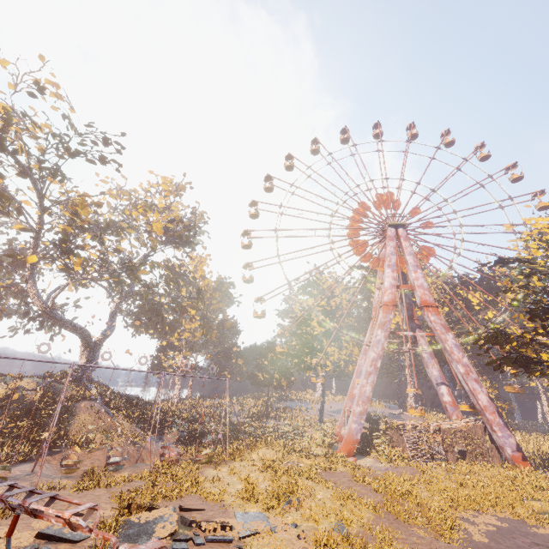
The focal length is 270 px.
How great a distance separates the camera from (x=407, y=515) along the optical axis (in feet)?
45.2

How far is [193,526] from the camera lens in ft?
36.5

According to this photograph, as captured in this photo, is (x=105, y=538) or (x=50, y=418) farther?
(x=50, y=418)

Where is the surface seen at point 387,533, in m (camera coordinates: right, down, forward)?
(4.57, 10.52, 11.12)

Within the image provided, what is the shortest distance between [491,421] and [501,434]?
113cm

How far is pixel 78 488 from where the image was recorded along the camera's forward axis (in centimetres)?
1390

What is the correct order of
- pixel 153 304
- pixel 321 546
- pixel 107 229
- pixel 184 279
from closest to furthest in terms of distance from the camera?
pixel 321 546, pixel 107 229, pixel 153 304, pixel 184 279

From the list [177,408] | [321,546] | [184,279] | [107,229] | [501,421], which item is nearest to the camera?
[321,546]

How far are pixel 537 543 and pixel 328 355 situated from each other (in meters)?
26.8

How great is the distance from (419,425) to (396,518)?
17.0 m

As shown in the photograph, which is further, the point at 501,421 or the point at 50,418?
the point at 501,421

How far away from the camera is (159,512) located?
11812mm

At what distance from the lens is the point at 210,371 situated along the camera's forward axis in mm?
24000

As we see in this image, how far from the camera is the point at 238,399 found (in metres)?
60.2

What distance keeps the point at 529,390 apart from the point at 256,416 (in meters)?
68.7

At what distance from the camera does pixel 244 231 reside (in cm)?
4088

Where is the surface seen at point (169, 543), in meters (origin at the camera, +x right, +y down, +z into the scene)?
(-3.87, 9.91, 10.12)

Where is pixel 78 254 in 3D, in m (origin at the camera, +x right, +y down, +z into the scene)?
(-16.18, -1.66, 22.66)

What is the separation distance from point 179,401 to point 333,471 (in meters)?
43.3

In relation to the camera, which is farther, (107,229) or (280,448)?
(107,229)

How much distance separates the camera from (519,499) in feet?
57.4

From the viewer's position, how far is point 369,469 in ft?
68.5

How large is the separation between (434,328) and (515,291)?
8501mm
